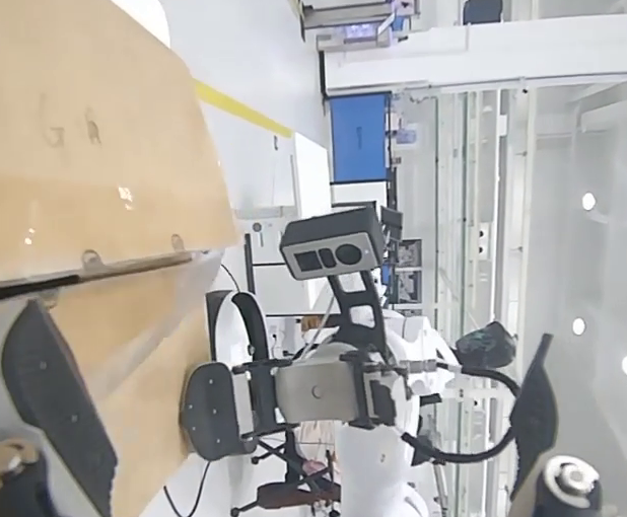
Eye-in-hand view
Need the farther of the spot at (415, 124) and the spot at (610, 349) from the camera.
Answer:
The spot at (415, 124) is the farther one.
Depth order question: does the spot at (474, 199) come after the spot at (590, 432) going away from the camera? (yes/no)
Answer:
yes
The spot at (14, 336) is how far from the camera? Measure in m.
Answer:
Its depth is about 0.09 m.
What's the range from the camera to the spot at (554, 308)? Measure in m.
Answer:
The depth is 6.46 m.
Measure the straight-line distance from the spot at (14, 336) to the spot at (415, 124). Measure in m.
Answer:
I get 7.38 m.
